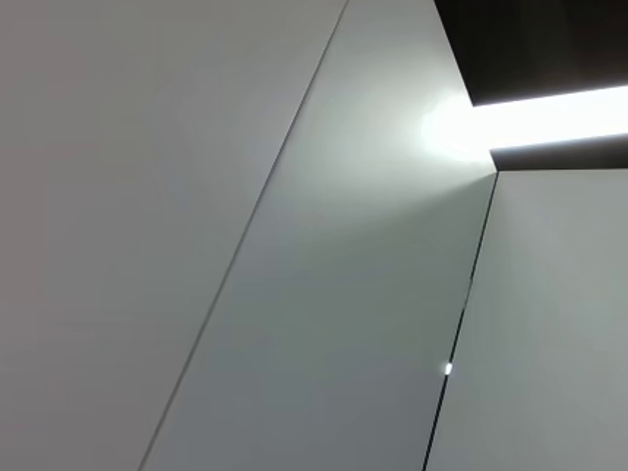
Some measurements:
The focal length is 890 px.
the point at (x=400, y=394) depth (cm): 91.8
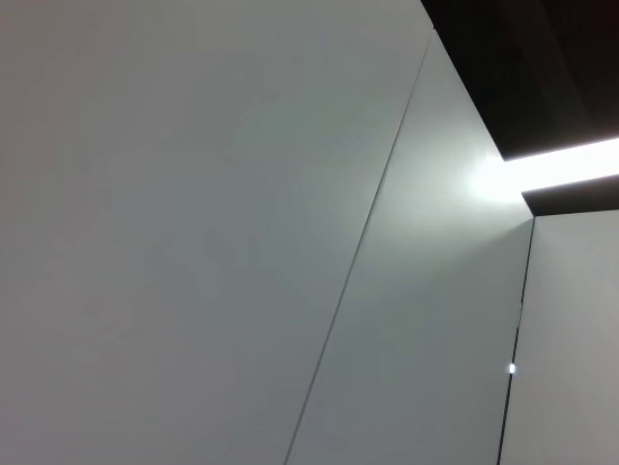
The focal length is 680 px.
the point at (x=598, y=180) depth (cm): 303.8
